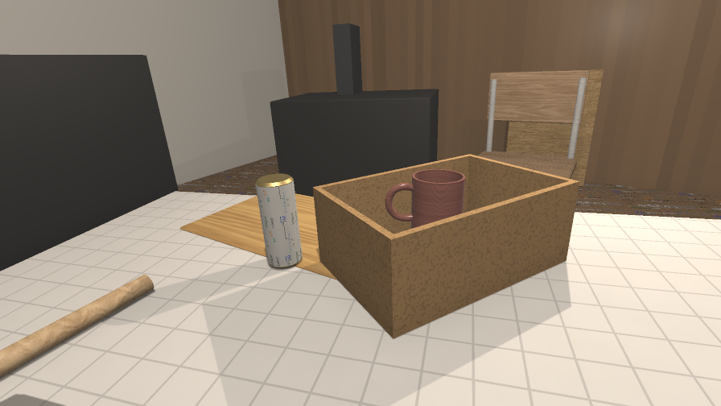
please estimate depth for the surface at (x=511, y=176)
A. 46 inches B. 23 inches C. 11 inches D. 5 inches
-> B
Compare the depth of the surface at (x=467, y=328) and the surface at (x=296, y=175). Which is farther?
A. the surface at (x=296, y=175) B. the surface at (x=467, y=328)
-> A
What's the range from the camera to the mug located at (x=430, y=196)?
A. 18 inches B. 35 inches
-> A
The surface at (x=491, y=405) vs the can located at (x=279, y=220), which is nearer the lens?
A. the surface at (x=491, y=405) B. the can located at (x=279, y=220)
-> A
